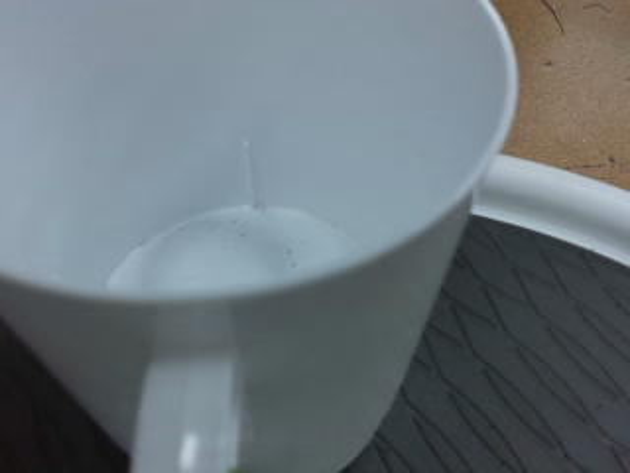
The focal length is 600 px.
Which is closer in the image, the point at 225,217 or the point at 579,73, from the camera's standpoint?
the point at 225,217

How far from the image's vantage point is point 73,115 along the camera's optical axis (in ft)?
0.343

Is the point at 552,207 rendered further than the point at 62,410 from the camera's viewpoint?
Yes

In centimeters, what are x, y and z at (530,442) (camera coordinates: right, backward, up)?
(4.2, -12.5, -4.2)

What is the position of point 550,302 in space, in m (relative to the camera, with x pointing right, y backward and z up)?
(0.054, -0.146, -0.016)

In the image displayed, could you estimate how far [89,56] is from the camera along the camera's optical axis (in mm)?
102

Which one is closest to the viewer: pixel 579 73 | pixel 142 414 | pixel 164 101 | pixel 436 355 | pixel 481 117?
pixel 142 414

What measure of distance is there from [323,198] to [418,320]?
59mm

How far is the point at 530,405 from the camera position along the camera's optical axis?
130mm

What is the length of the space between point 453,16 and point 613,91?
471 mm

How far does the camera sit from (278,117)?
12.3 cm

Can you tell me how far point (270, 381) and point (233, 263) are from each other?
7.0 centimetres

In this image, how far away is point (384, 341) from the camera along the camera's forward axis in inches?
2.91

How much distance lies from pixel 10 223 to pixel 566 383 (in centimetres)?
11.5

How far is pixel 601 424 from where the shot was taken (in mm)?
127

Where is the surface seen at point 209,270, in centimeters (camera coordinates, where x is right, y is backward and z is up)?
(-2.5, -13.2, -0.8)

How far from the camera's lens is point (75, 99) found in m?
0.104

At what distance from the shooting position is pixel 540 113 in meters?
0.473

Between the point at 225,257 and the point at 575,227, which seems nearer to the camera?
the point at 225,257

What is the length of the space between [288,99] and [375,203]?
2.7 cm

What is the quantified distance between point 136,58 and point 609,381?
0.387ft

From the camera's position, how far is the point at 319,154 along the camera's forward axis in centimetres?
12.6

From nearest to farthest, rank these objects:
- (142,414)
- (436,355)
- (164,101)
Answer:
(142,414), (164,101), (436,355)
